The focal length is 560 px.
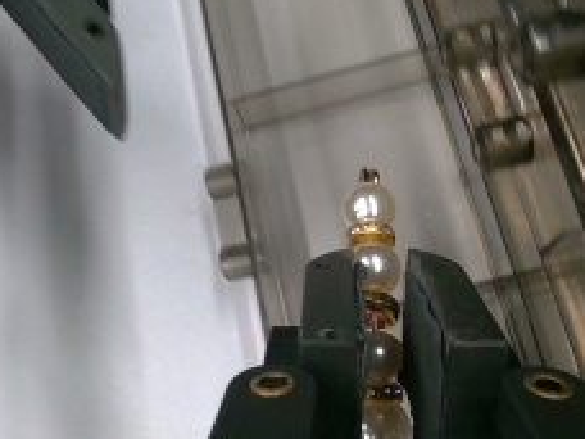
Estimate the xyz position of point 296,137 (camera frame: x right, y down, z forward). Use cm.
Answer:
(0.2, -2.7, 18.5)

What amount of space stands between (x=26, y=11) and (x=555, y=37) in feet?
0.29

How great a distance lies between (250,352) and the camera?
0.544 ft

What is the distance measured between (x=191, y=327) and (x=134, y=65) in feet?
0.32

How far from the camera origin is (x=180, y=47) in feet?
0.67

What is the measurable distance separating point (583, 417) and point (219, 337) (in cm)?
12.1

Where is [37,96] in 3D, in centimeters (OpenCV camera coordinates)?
(-9.0, -4.3, 20.5)

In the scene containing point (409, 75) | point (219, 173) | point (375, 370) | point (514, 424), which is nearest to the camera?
point (514, 424)

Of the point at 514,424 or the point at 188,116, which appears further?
the point at 188,116

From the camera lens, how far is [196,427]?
6.33 inches

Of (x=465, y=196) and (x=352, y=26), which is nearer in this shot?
(x=465, y=196)

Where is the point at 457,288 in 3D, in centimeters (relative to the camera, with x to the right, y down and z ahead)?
(2.6, 1.1, 8.6)

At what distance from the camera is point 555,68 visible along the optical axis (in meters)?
0.09

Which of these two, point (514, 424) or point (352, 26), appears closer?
point (514, 424)

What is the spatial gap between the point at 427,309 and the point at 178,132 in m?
0.13

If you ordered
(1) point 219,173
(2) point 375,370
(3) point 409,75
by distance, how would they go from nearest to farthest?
1. (2) point 375,370
2. (1) point 219,173
3. (3) point 409,75

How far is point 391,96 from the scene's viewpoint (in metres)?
0.18

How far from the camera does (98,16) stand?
3.91 inches

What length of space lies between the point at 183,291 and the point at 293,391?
0.369 ft

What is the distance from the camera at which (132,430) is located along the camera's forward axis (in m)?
0.16

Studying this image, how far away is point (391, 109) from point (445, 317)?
11.8cm

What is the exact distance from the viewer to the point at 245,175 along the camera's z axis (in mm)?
177

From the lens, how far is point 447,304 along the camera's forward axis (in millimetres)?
81
